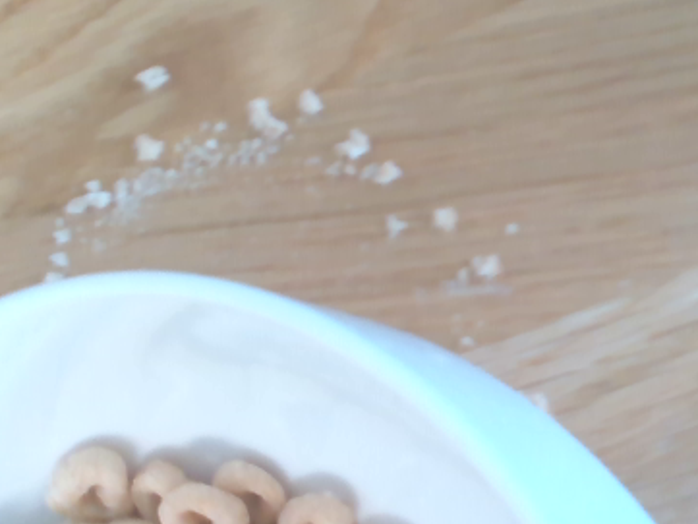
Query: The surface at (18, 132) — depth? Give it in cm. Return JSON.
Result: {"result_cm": 21.6}
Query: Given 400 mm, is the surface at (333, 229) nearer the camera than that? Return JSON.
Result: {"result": true}
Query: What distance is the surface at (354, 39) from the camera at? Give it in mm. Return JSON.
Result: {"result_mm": 195}
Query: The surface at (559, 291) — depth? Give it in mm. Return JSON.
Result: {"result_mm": 180}
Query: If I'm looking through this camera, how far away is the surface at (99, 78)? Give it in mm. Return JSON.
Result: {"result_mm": 211}
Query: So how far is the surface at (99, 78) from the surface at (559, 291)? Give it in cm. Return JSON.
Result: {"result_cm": 9.1}
